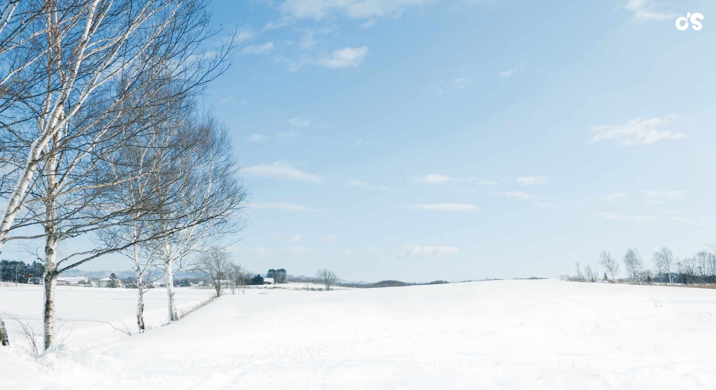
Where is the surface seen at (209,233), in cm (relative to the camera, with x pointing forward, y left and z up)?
(1730, 643, -169)

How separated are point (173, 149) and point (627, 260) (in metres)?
80.9

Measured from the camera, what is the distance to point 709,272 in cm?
7625

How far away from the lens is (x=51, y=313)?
28.2ft

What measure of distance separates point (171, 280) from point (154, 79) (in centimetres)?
1347

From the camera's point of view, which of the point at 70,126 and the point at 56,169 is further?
the point at 70,126

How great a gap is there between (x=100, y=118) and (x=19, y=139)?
62.0 inches

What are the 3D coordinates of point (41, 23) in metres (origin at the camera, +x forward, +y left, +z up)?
(5.36, 4.27, 2.31)

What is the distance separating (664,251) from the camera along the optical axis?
72.9 m

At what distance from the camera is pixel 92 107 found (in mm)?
6102

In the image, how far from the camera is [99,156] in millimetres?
4793

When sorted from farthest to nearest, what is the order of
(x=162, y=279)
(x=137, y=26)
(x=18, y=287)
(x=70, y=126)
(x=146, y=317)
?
(x=18, y=287), (x=146, y=317), (x=162, y=279), (x=70, y=126), (x=137, y=26)

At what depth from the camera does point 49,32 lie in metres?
4.64

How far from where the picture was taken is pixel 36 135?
601cm

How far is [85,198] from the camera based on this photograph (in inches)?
272

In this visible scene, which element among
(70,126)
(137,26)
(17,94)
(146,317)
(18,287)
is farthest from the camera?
(18,287)

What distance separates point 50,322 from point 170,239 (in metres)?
6.86

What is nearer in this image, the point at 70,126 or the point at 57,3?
the point at 57,3

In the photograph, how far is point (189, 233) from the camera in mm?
16359

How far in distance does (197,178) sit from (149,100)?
1186 centimetres

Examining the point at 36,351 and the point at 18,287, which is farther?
the point at 18,287

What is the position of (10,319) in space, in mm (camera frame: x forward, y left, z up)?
(17766, 15520, -5563)

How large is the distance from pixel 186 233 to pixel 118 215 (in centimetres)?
1216
